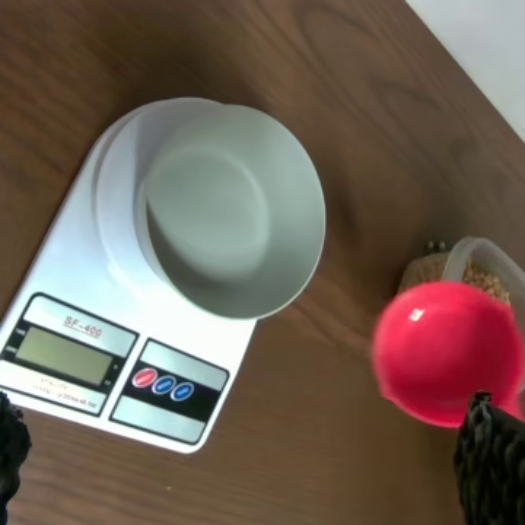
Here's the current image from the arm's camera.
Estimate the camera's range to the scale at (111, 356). ~28.6 centimetres
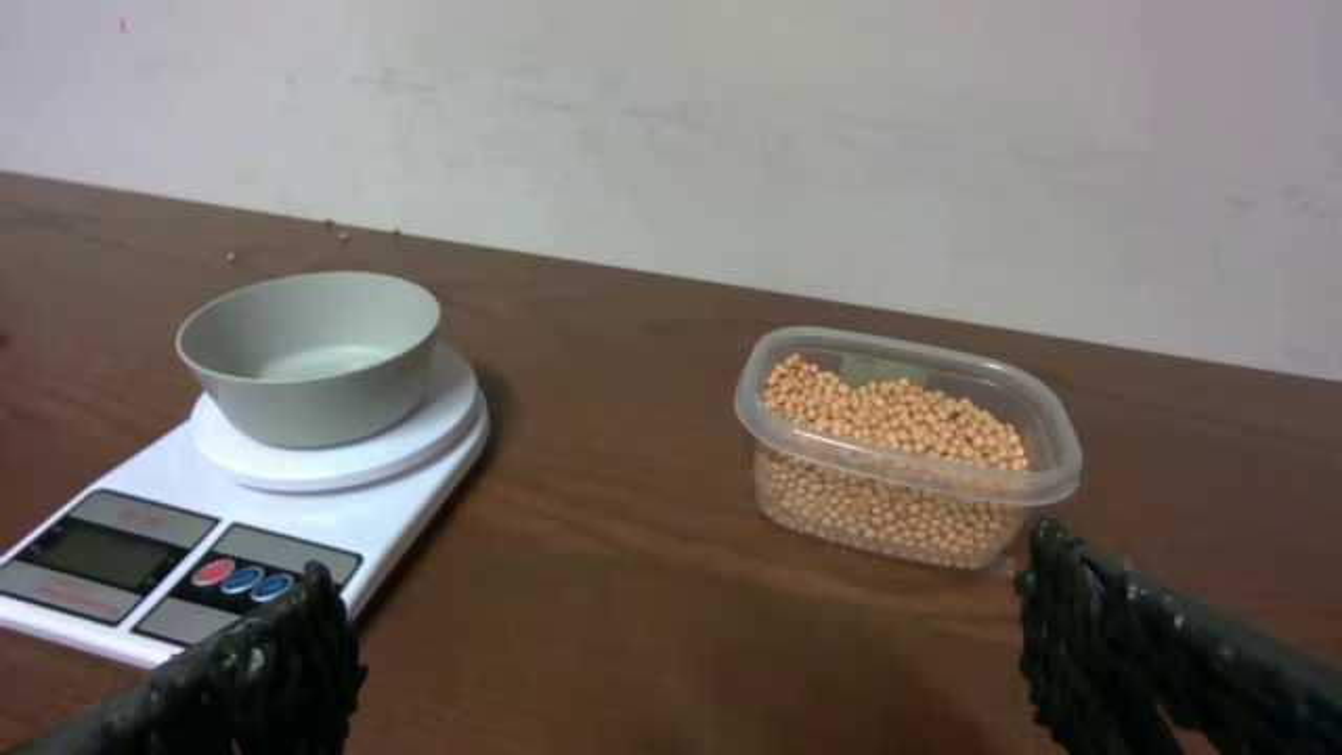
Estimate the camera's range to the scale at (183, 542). ~29.3 centimetres
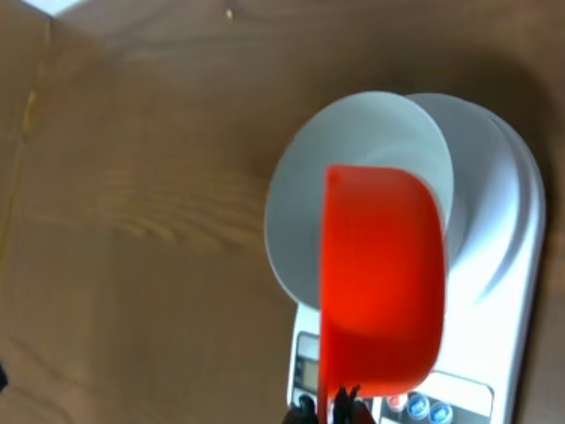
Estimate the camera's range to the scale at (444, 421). ~27.3 centimetres
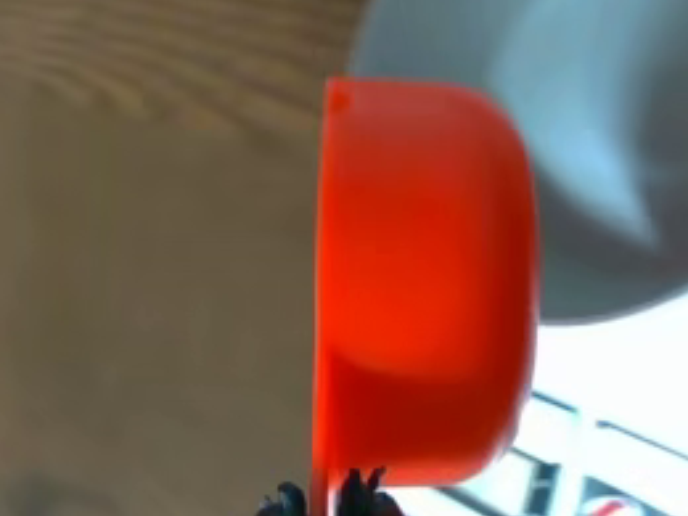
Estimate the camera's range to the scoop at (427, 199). ~10.6 centimetres
